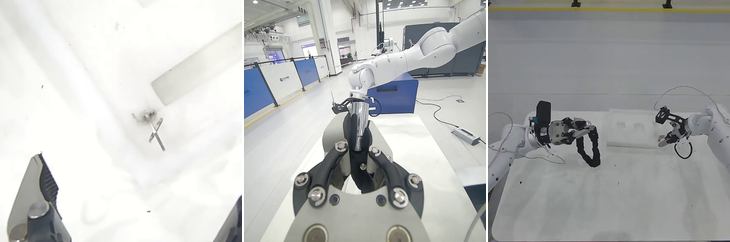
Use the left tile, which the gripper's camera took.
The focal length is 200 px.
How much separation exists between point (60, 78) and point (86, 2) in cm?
7.5

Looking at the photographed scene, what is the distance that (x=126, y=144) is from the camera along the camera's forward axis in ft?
0.675

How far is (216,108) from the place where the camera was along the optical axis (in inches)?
5.93

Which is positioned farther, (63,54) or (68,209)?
(68,209)

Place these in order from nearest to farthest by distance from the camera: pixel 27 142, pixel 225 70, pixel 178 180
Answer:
pixel 225 70
pixel 178 180
pixel 27 142

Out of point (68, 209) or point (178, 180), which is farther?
point (68, 209)

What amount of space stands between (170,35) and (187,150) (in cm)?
8.9

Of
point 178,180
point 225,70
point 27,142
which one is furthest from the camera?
point 27,142

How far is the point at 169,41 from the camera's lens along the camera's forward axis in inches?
5.99

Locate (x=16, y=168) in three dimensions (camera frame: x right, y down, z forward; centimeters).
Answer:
(-11.9, 5.4, 23.7)

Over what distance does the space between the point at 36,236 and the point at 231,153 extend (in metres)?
0.178

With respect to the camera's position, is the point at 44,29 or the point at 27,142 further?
the point at 27,142

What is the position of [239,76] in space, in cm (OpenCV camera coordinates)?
(8.8, -3.4, 14.4)

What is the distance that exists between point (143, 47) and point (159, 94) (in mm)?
37

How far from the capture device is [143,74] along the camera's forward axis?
159 mm

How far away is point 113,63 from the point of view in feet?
0.531

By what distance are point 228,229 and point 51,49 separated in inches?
8.05

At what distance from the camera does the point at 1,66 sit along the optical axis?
21.9 cm

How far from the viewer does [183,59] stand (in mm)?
152

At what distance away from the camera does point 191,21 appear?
14.7 centimetres

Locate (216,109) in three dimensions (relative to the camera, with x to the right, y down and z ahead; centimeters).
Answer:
(7.4, -0.9, 15.1)

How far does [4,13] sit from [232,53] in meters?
0.208

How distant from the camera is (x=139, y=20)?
0.505 feet
